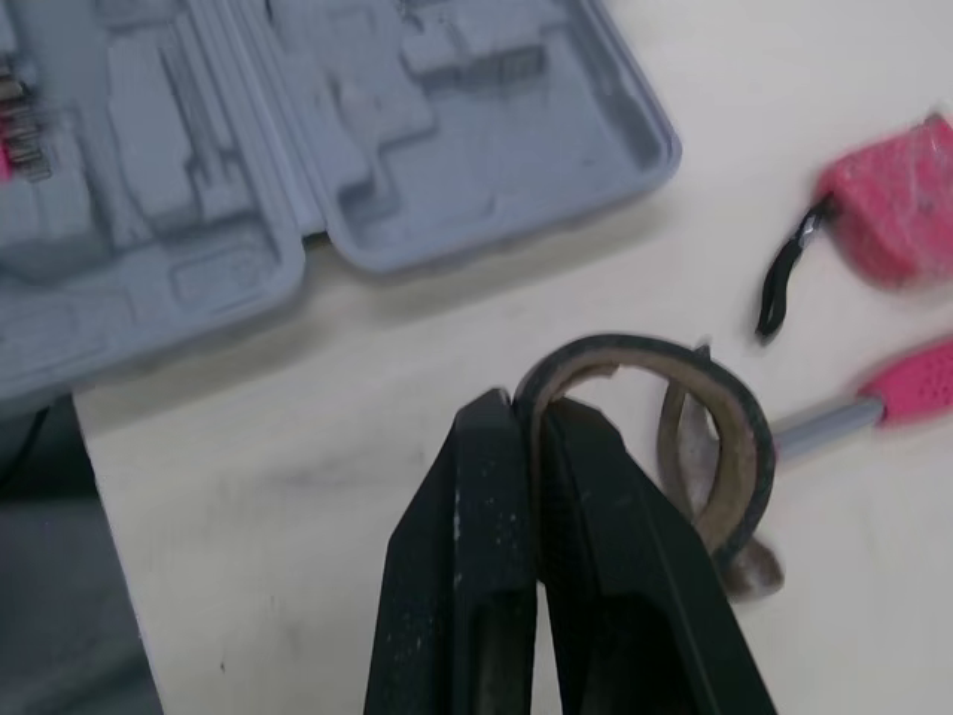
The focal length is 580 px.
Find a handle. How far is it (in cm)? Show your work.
Location: (915, 386)
Opposite edges: (902, 358), (927, 417)
Size in the image = sqrt((927 - 902)**2 + (417 - 358)**2) = 64 px
True size ~ 2.1 cm
Depth = focal length * true size / size in the image = 580 * 2.1 / 64 = 19.0 cm
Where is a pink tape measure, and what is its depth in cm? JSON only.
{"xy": [885, 194], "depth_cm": 20.6}
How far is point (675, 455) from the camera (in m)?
0.18
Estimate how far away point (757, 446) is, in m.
0.09
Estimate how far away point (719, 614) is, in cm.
5.9
